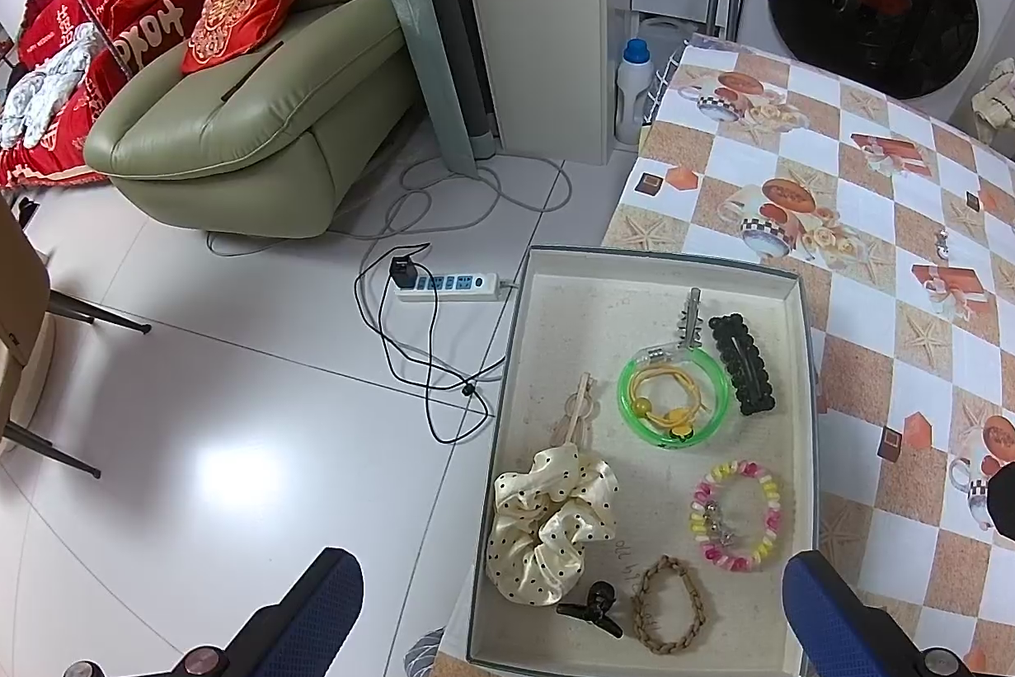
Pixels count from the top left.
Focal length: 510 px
Query: Horizontally in the photo, is the path from the power strip to the small charm to the right or to the left?
Result: right
Query: Which 3D move takes the cream dotted scrunchie located at [551, 528] to the shallow grey tray located at [542, 273], stated as camera left/right, up/down and forward/back distances? Give it in centimeters.
Result: 1.0 centimeters left, 17.4 centimeters up, 9.3 centimeters forward
Query: In the picture, would the shallow grey tray located at [542, 273] be moved right or left to get to the black hair clip?
Result: right
Query: Suppose the fingers open to 3 centimeters. Is the cream dotted scrunchie too wide to slip between them?
Result: yes
Query: Would getting the black hair clip to the power strip involve moving it closer to the camera or farther from the camera?
Result: farther
Query: To reach the small charm, which vertical direction in the picture must the black hair clip travel?
Result: up
